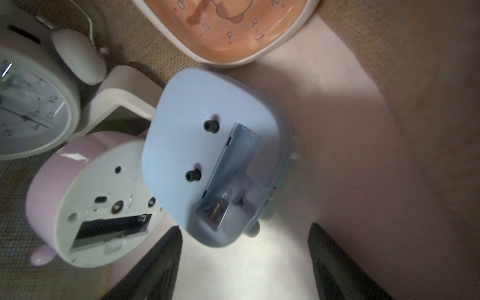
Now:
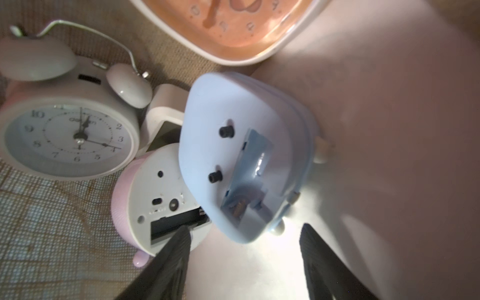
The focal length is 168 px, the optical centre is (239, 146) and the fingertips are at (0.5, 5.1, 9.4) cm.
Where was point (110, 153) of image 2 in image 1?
[30, 130]
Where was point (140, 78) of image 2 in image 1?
[96, 52]
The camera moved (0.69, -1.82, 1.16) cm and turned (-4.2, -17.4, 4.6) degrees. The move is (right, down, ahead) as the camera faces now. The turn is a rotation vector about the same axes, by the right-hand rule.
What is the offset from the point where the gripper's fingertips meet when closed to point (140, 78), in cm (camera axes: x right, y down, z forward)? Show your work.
In image 1: (96, 52)
Lens distortion: small, but non-square pixels can throw off triangulation
Depth by eye ~ 12.9 cm
Right of the camera ~ -7.6 cm
Down from the camera ~ -4.9 cm
Offset = (right, down, depth) - fingertips = (-7.6, -4.9, 12.9) - (0.5, 5.1, 9.4) = (-8.1, -10.0, 3.5) cm
Between the fingers? no
